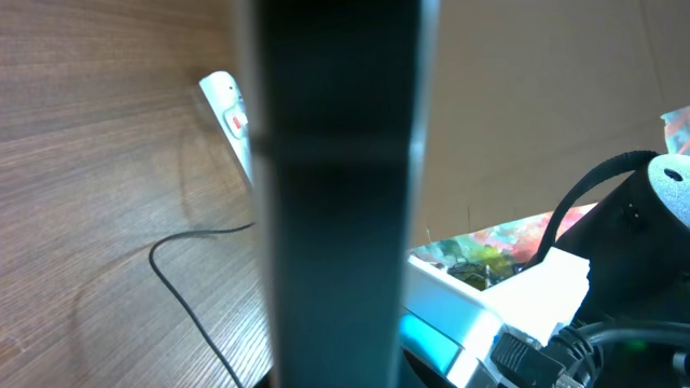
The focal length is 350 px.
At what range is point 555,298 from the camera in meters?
0.097

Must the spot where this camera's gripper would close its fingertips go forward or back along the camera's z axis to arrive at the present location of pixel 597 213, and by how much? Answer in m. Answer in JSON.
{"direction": "forward", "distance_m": 0.052}

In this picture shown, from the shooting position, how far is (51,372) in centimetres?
28.5

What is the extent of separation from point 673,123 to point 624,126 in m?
0.084

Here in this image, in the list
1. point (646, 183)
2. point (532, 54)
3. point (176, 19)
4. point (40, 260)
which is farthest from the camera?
point (532, 54)

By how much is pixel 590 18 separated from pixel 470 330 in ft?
2.734

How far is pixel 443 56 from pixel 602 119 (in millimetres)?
363

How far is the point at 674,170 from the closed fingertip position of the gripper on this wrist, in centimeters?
14.9

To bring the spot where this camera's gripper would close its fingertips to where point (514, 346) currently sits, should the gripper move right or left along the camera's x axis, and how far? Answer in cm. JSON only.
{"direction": "right", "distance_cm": 4.4}

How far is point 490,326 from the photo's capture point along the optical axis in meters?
0.093

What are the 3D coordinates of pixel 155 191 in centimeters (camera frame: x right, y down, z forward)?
(-22.5, -0.5, 41.2)

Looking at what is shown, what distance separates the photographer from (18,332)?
275 mm

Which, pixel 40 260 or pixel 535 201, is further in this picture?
pixel 535 201

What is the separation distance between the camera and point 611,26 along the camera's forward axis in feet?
2.213

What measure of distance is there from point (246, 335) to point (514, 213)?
913 mm

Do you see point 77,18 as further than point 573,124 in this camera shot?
No

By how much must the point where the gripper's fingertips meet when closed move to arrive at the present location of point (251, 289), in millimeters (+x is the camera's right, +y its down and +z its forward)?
(-133, 100, 402)

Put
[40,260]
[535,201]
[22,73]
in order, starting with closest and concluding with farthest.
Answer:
[40,260] < [22,73] < [535,201]

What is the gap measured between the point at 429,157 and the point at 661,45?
48.7 centimetres

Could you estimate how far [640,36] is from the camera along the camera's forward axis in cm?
66.6

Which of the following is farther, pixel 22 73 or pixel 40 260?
pixel 22 73

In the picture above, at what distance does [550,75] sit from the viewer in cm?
73.7

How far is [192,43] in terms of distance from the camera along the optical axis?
0.535 m

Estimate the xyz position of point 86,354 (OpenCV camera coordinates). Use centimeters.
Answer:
(-23.0, 14.1, 30.8)

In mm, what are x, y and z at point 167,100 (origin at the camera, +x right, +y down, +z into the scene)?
(-237, -127, 464)

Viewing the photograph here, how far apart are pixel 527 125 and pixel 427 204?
11.81 inches

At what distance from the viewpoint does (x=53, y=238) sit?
1.021 feet
